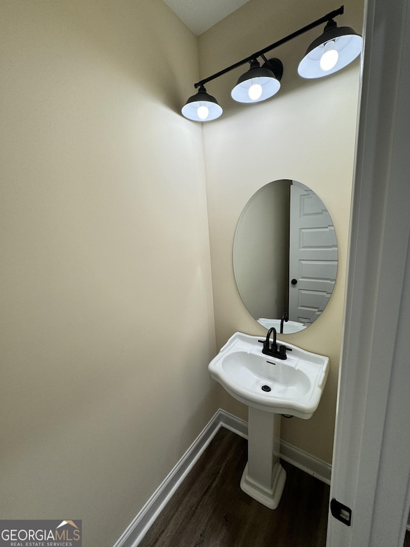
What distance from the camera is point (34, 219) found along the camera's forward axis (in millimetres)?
740

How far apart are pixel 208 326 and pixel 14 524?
3.96ft

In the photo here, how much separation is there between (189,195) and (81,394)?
45.8 inches

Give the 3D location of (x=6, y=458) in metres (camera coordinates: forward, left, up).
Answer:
(0.72, 0.66, -0.62)

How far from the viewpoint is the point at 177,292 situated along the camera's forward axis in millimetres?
1316

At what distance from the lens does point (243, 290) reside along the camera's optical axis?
4.89 ft

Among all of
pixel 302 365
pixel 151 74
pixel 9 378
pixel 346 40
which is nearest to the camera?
pixel 9 378

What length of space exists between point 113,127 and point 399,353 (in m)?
1.19

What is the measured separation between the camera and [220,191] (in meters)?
1.44

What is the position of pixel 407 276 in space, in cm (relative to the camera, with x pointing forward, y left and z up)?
(32, -30, 0)

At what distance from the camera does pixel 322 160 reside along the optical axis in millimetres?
1088

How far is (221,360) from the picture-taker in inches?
52.2

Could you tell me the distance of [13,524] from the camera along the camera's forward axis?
754mm

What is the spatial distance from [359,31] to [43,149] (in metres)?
1.37

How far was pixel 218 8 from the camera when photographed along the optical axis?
1.16 meters

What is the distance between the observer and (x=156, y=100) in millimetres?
1101

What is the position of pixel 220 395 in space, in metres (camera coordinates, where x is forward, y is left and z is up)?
(1.78, -0.12, -1.01)

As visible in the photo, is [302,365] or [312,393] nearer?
[312,393]

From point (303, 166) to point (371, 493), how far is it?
125cm

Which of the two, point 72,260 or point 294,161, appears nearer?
point 72,260

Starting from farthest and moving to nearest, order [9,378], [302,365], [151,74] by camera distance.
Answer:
[302,365] → [151,74] → [9,378]

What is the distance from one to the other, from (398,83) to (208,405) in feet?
6.22

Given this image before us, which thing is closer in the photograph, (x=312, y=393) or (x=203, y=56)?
(x=312, y=393)
